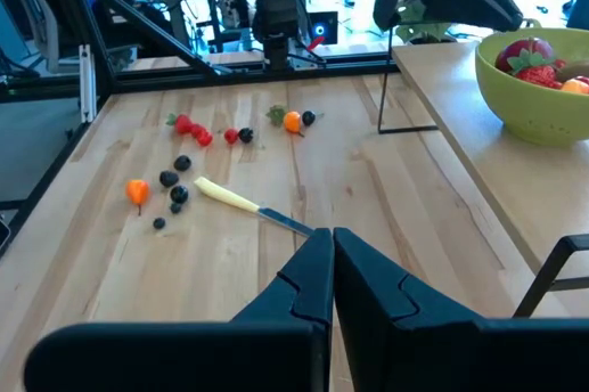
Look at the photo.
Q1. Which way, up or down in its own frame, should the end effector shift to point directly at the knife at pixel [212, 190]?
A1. down

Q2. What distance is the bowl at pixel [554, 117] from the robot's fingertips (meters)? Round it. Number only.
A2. 0.27

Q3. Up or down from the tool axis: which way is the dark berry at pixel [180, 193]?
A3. down

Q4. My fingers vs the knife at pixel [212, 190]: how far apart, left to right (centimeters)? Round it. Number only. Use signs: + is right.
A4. -14

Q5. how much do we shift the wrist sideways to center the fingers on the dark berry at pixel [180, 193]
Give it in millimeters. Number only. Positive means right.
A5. -178

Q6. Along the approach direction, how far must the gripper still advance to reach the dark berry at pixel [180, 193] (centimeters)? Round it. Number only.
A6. 37

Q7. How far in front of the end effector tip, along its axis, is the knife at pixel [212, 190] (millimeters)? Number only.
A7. 381

